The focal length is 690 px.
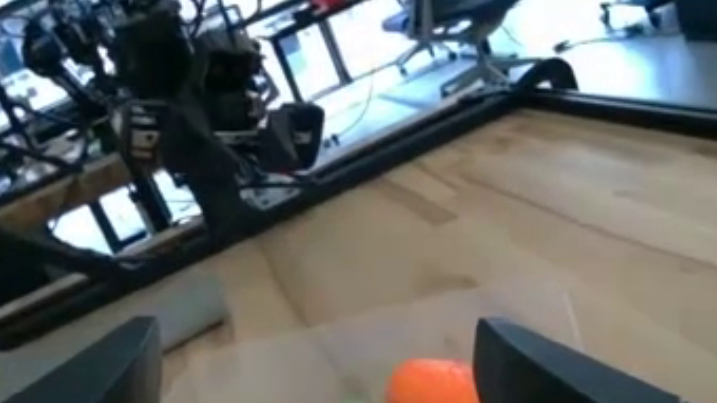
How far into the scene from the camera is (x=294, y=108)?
0.621m

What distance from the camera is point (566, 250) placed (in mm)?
501

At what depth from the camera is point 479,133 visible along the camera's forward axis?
0.814 meters

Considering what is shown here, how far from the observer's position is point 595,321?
0.415m

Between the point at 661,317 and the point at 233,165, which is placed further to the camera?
the point at 233,165

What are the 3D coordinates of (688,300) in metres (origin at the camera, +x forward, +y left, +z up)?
(0.404, -0.180, -0.055)

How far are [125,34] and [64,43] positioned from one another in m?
1.189

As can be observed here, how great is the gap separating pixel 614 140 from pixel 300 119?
0.284 metres

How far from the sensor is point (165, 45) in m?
0.587

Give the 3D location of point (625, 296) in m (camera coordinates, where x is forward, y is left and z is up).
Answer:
(0.428, -0.156, -0.057)

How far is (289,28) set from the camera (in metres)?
4.250

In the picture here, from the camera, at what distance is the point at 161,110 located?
569 millimetres

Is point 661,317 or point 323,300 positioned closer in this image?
point 661,317

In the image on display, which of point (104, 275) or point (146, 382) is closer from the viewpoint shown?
point (146, 382)

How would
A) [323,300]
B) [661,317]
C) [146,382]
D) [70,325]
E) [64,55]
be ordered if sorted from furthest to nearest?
1. [64,55]
2. [70,325]
3. [323,300]
4. [661,317]
5. [146,382]

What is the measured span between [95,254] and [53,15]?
1079 millimetres

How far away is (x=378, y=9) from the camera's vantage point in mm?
4318

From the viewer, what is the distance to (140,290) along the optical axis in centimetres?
73.6

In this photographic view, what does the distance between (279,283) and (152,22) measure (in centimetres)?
25.4

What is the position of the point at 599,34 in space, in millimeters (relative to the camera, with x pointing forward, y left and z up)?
(4263, -1386, 968)

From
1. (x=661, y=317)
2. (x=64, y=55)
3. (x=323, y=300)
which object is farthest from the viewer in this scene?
(x=64, y=55)

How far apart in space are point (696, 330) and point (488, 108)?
49.6 cm

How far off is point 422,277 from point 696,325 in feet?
0.659
